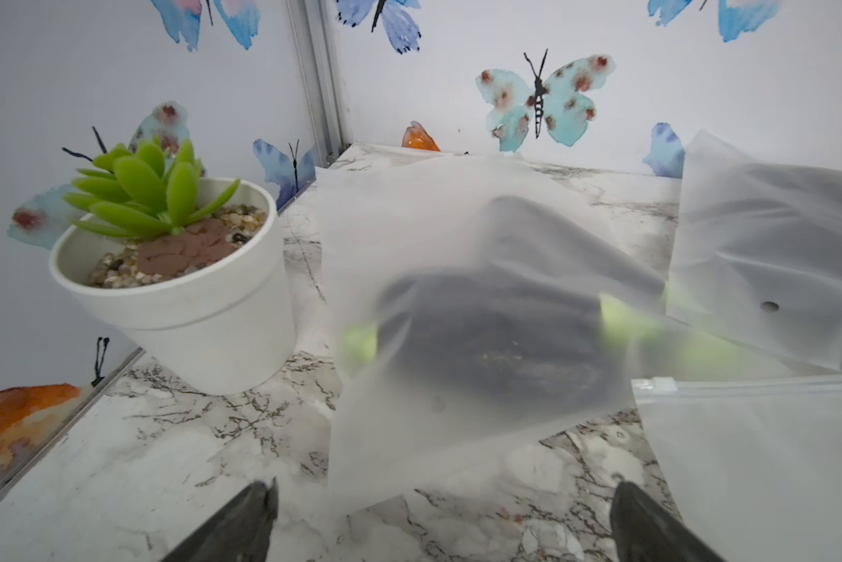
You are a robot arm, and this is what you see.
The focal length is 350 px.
**Question:** Relative to the hand, does the bag near column 797, row 261 fall on the left or right? Answer in a sentence.
**Answer:** Compared with the jaws, the bag near column 797, row 261 is off to the right.

**Question:** In the tool frame, what's the up-or-down component of the offset to the bag near column 797, row 261 from the tool axis? Answer in a sentence.
**Answer:** The TCP, moving up or down in the tool frame to center on the bag near column 797, row 261, needs to go 0.9 centimetres up.

